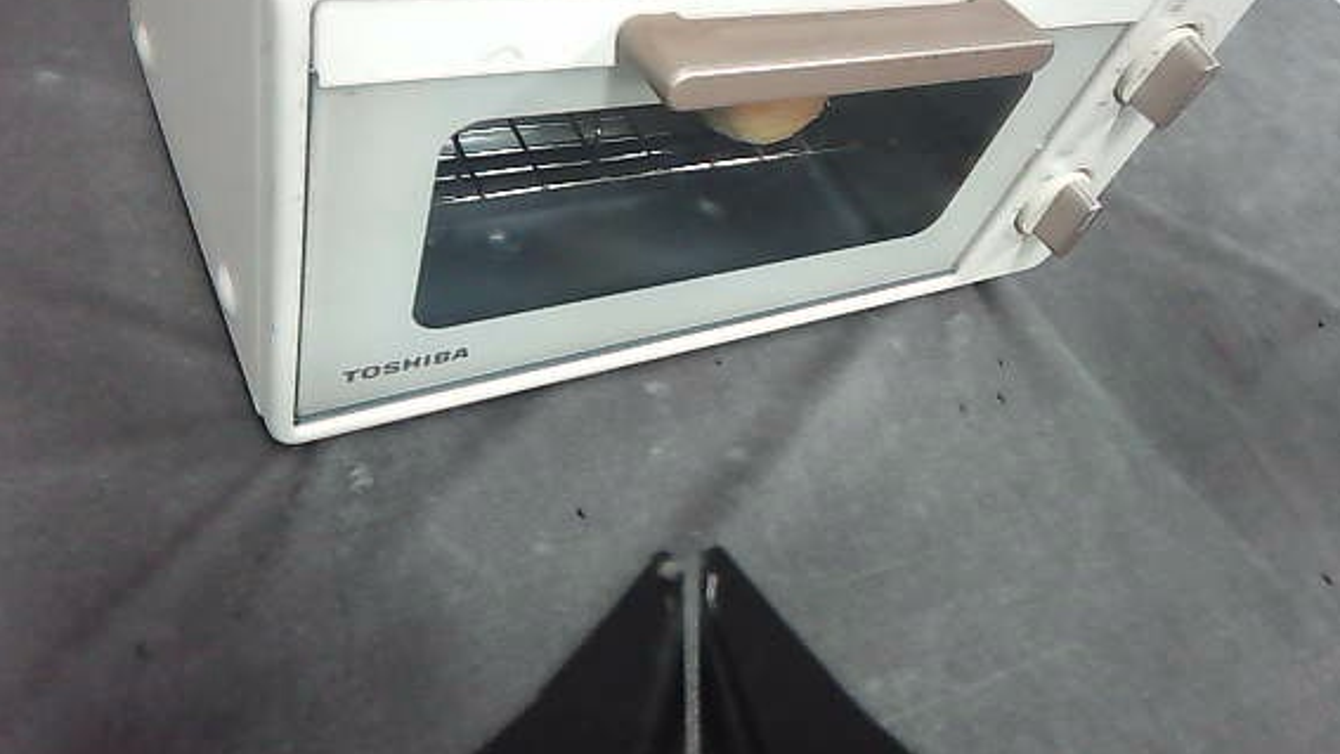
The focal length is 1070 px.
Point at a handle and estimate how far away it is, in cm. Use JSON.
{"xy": [714, 62], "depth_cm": 26.5}
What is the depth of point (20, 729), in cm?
29.5
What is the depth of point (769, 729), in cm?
8.0
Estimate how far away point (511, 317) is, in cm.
35.5
